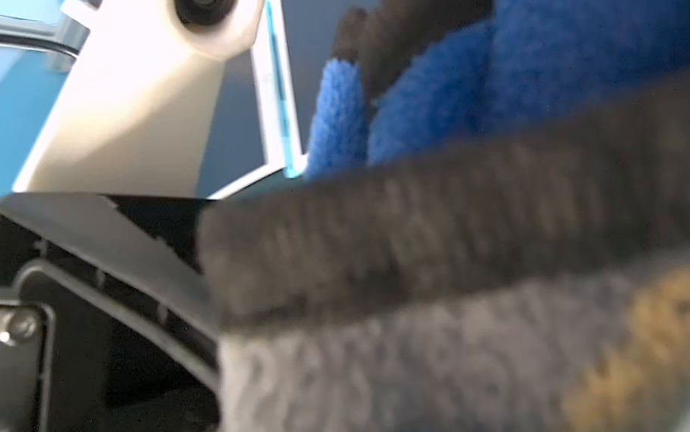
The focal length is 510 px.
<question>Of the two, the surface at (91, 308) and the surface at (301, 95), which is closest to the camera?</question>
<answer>the surface at (91, 308)</answer>
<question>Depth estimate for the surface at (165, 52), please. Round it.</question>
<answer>14 centimetres</answer>
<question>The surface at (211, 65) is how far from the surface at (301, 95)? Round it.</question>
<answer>26 centimetres</answer>
